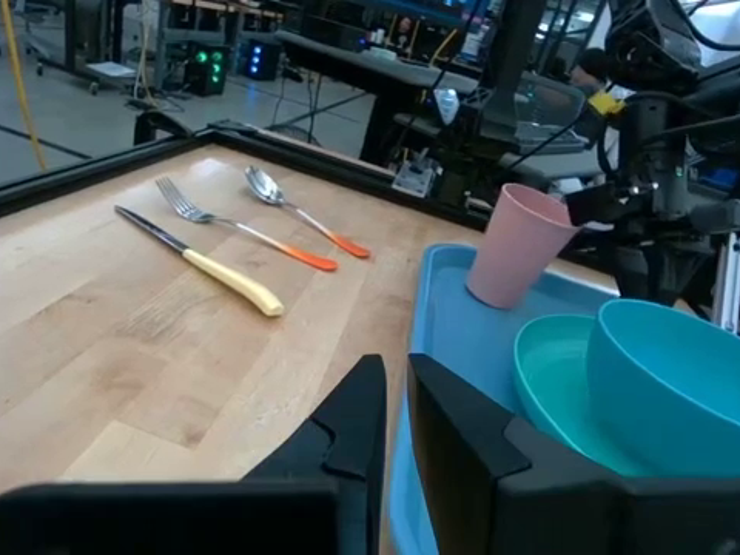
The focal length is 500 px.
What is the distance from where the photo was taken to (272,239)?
0.541 meters

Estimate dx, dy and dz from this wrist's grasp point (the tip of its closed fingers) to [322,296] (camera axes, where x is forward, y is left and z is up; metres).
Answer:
(0.357, 0.049, 0.002)

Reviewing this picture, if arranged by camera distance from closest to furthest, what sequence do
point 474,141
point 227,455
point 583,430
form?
point 227,455, point 583,430, point 474,141

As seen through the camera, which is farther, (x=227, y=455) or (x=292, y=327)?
(x=292, y=327)

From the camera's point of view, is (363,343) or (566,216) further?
(566,216)

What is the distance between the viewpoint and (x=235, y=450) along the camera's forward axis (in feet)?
0.931

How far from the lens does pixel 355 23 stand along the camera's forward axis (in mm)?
1408

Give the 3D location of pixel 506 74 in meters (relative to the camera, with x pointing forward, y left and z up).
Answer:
(0.666, -0.178, 0.266)

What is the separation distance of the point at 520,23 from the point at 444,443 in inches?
26.84

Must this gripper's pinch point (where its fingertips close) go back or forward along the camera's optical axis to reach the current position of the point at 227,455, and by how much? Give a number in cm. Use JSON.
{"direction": "forward", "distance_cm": 17.0}

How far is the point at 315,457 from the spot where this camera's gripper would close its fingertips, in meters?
0.048

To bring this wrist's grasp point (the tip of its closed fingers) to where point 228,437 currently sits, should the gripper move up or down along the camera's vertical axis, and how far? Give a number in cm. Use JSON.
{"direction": "down", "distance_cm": 7.5}

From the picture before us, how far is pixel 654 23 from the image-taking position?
47.4 centimetres

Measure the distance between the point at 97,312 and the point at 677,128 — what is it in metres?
0.497

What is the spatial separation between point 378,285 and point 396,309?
0.042 meters

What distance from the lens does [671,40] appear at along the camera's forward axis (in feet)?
1.534

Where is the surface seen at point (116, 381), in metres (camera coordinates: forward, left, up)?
(0.301, 0.158, -0.065)

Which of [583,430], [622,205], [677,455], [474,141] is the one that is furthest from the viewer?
[474,141]

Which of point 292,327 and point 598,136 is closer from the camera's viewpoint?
point 292,327

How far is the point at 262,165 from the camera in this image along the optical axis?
0.756 meters

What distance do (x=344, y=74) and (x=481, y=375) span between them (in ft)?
3.773

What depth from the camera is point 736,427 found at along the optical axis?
0.978 ft

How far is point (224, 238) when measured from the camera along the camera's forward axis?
0.509 meters

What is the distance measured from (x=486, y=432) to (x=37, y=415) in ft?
0.929

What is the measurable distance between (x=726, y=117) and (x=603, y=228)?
132 millimetres

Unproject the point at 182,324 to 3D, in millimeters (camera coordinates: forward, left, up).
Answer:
(369, 141, -35)

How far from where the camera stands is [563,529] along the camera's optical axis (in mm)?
45
